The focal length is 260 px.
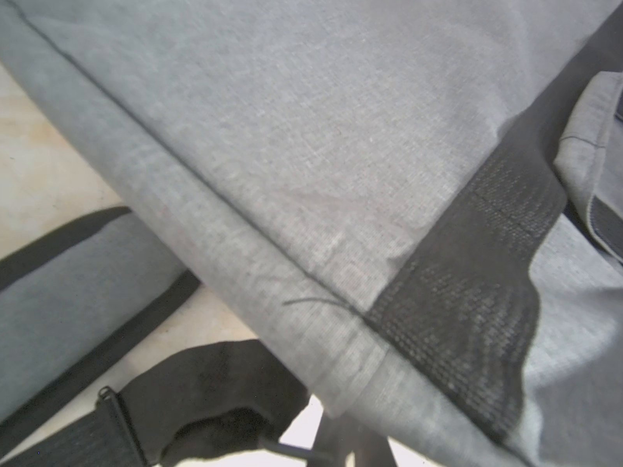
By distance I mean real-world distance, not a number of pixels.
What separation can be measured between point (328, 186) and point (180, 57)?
6.0cm

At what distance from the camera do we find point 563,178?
0.300ft

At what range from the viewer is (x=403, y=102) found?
0.314ft

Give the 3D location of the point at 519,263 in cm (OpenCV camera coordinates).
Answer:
(6.5, 0.9, 7.5)

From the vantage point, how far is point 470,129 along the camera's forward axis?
0.095 meters

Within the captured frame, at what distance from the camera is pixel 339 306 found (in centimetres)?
6.8

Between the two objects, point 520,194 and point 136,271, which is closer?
point 520,194

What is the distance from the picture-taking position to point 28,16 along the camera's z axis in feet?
0.281

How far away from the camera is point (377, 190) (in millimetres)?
79

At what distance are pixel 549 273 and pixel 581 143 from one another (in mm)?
57

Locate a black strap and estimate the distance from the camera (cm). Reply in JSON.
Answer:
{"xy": [485, 282], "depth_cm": 6.9}

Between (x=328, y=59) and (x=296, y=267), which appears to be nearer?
(x=296, y=267)

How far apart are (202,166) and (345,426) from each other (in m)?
0.076

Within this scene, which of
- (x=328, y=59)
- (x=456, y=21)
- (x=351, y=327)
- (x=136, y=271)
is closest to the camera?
(x=351, y=327)

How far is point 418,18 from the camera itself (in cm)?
11.6

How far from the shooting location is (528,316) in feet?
0.218

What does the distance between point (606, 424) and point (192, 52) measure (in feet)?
0.501

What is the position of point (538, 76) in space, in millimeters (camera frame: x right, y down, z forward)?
(109, -71, 116)
